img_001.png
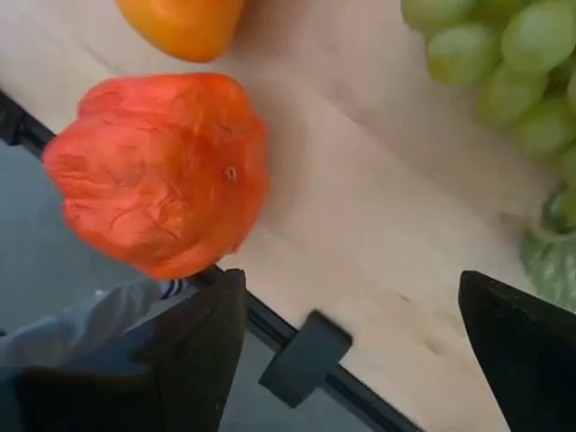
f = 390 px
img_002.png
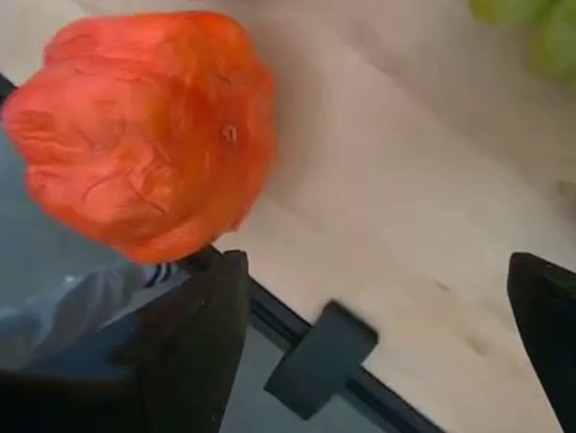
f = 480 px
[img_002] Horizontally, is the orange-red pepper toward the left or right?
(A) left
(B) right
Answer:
(A) left
